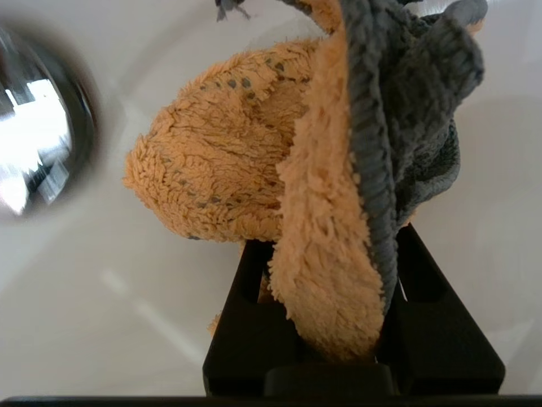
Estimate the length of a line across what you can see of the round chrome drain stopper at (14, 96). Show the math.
Actual span ≈ 7.4 cm
Edges: (14, 25), (14, 219)
Span in the image = 219 - 25 = 194 px
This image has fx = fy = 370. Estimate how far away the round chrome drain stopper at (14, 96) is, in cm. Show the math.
Depth = focal length · actual span / span in the image = 370 · 7.4 / 194 = 14.1 cm
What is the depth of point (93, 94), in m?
0.139
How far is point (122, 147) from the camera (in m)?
0.143
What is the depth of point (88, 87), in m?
0.138
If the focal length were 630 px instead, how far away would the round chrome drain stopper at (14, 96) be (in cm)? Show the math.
Depth = focal length · actual span / span in the image = 630 · 7.4 / 194 = 24.0 cm
